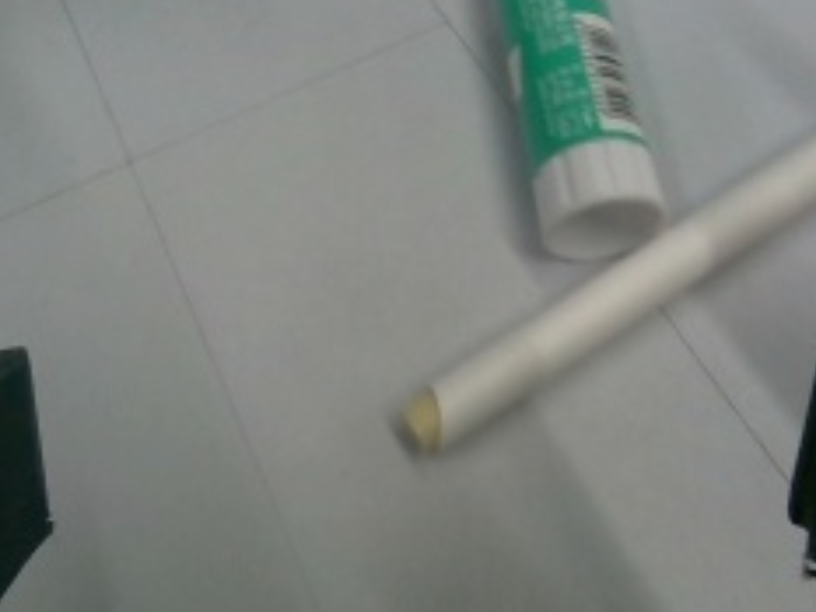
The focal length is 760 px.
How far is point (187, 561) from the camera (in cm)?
15.4
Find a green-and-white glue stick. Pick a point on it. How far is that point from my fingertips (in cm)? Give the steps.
Where the fingertips would meet: pixel (405, 372), depth ≈ 11.2 cm
Green-and-white glue stick: pixel (576, 75), depth ≈ 16.1 cm
Forward = object depth − fingertip depth = 16.1 − 11.2 = 4.9 cm
Right of the fingertips ≈ 4.0 cm
Down from the fingertips ≈ -6.0 cm
Distance = √(forward² + right² + down²) = √(4.9² + 4.0² + (-6.0)²) = 8.7 cm
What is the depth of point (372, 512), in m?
0.15
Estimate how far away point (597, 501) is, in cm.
14.9
